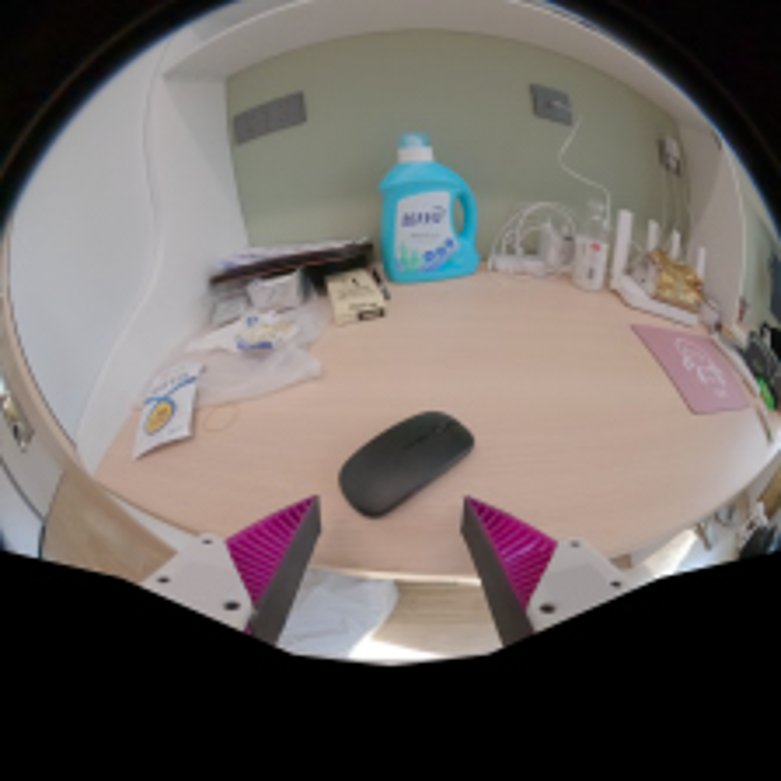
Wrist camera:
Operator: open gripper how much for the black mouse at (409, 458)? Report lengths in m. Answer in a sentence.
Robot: The real-world width of the black mouse at (409, 458) is close to 0.049 m.
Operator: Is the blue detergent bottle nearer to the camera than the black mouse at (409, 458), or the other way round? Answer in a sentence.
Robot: Of the blue detergent bottle and the black mouse at (409, 458), the one nearer the lens is the black mouse.
